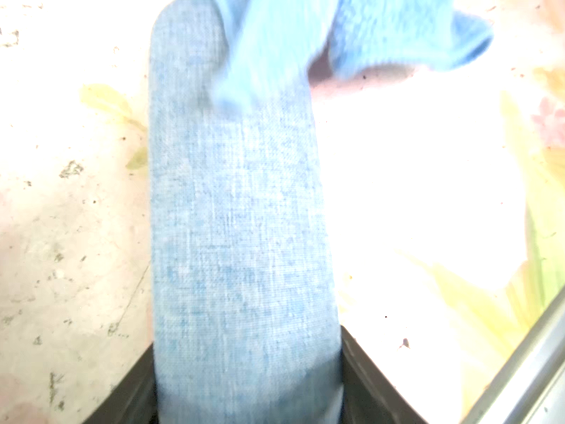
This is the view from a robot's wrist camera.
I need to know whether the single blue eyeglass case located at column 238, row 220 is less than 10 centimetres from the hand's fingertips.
yes
